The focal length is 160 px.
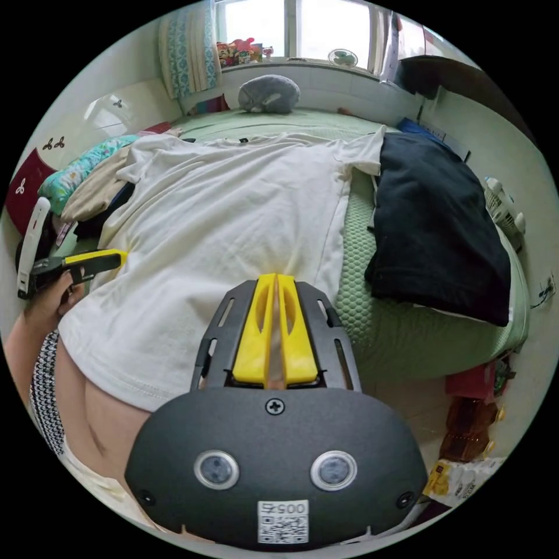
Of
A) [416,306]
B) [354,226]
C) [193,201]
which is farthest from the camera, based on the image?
[193,201]

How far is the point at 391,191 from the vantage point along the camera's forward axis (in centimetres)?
17.5

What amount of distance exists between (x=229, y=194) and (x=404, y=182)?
0.937ft

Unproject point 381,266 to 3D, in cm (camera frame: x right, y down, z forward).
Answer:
(10.9, -1.7, 15.7)

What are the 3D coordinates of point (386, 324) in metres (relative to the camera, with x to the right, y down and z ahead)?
(0.128, 0.050, 0.169)

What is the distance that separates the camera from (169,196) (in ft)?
0.937

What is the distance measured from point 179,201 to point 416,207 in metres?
0.407

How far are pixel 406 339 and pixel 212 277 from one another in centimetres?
26.4

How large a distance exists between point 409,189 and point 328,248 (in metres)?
0.145

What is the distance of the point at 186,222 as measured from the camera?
24.1 centimetres

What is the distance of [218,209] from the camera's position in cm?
24.7

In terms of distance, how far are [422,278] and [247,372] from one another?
179 millimetres

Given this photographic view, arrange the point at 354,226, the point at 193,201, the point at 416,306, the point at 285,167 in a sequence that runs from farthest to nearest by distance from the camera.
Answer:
the point at 285,167 → the point at 193,201 → the point at 354,226 → the point at 416,306

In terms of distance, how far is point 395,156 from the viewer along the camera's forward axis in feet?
0.634

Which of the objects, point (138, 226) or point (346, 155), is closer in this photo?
point (138, 226)

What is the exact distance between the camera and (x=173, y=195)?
0.937 ft

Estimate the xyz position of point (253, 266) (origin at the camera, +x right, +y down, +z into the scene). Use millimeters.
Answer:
(-34, -21, 199)

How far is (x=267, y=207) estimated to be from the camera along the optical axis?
0.244m

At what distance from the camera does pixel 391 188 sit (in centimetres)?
17.7

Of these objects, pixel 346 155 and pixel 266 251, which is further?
pixel 346 155

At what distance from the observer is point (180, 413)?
3.9 cm

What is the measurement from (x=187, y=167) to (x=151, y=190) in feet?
0.376

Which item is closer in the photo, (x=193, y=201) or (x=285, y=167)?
(x=193, y=201)
